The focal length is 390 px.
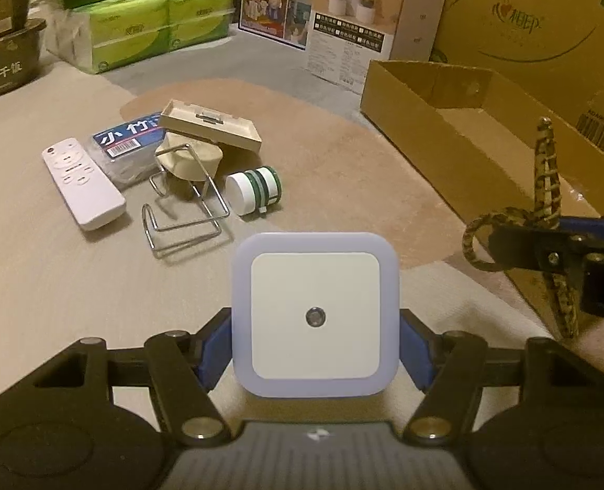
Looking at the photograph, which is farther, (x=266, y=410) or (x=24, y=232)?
(x=24, y=232)

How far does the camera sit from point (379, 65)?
378mm

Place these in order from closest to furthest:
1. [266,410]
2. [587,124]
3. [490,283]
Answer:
[266,410] → [490,283] → [587,124]

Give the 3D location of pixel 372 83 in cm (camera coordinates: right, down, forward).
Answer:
(7.7, -17.7, 39.9)

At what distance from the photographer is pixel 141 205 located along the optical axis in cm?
28.7

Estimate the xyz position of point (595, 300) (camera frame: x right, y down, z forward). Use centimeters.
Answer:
(9.9, 2.1, 10.4)

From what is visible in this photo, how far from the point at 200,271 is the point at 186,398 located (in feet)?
0.603

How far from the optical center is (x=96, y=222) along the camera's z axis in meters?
0.247

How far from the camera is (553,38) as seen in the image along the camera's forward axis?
0.380 m

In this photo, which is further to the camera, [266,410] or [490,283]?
[490,283]

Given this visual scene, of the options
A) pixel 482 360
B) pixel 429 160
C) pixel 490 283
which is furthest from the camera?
pixel 429 160

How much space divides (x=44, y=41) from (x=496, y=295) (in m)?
0.751

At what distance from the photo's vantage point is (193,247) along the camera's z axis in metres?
0.264

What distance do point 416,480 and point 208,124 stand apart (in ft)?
1.122

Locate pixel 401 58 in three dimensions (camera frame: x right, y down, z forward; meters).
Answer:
(0.125, -0.237, 0.445)

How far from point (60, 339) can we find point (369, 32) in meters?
0.448

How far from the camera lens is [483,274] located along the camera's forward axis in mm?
278

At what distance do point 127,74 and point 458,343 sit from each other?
0.525 meters

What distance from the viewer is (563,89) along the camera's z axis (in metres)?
0.409

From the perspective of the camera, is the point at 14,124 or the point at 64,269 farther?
the point at 14,124

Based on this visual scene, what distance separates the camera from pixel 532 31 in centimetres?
39.3

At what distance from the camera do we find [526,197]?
243 mm

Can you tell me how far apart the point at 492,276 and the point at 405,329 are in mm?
186
